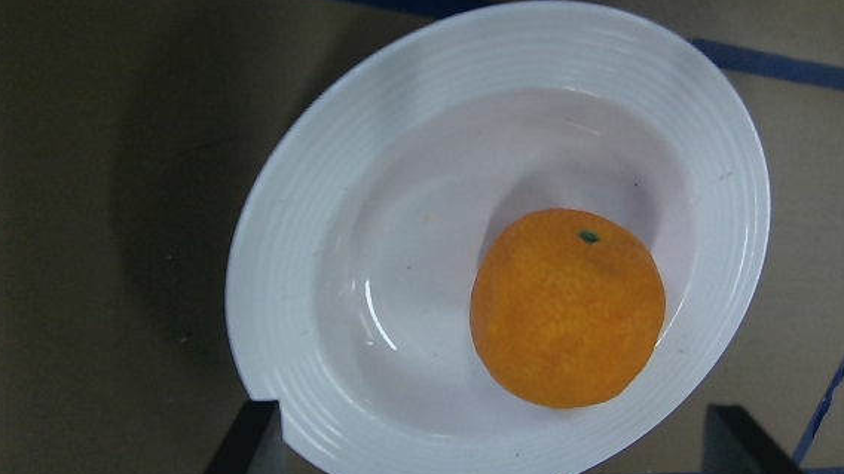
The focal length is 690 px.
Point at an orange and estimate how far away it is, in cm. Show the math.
Position in the image: (569, 302)
Edge pixels: (535, 401), (597, 216)
Apparent size = sqrt((597 - 535)^2 + (401 - 216)^2) = 195 px
Actual size ≈ 7.4 cm
Depth = focal length * actual size / apparent size = 690 * 7.4 / 195 = 26.2 cm
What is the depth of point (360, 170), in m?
0.253
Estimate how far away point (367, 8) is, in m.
0.252
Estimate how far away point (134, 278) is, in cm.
27.7
